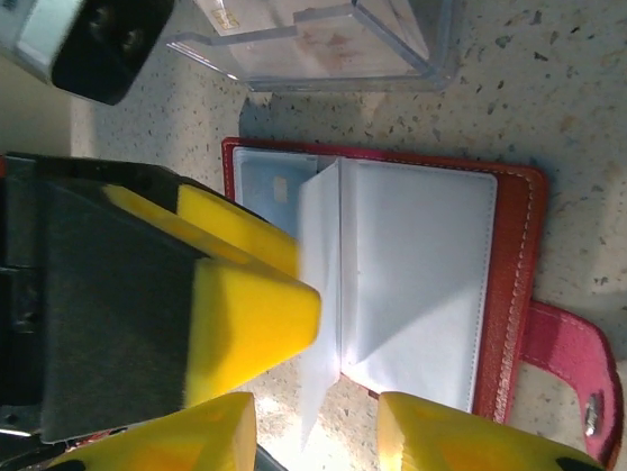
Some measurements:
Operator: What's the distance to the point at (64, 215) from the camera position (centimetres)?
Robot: approximately 9.2 cm
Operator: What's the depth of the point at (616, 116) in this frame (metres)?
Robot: approximately 0.111 m
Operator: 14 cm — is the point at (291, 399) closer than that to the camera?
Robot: no
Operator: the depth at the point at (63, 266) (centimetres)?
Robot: approximately 9.3 cm
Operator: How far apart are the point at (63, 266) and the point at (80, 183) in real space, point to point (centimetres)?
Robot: approximately 1.9 cm
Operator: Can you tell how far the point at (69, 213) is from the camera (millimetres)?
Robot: approximately 91 mm
